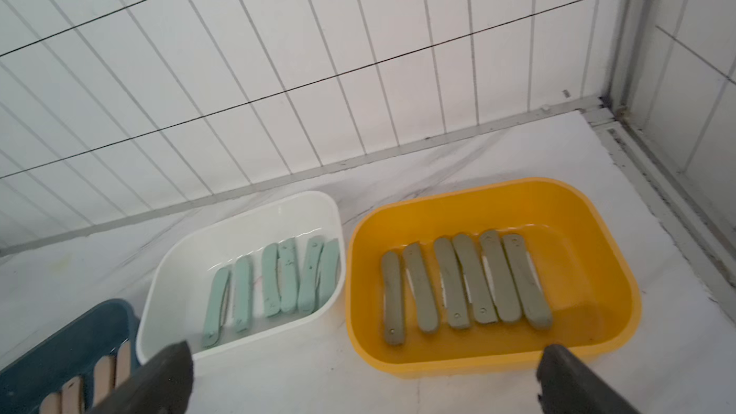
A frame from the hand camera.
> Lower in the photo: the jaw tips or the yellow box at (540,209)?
The jaw tips.
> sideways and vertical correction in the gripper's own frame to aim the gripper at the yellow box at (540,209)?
Right 187 mm and down 126 mm.
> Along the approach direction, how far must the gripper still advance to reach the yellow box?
260 mm.
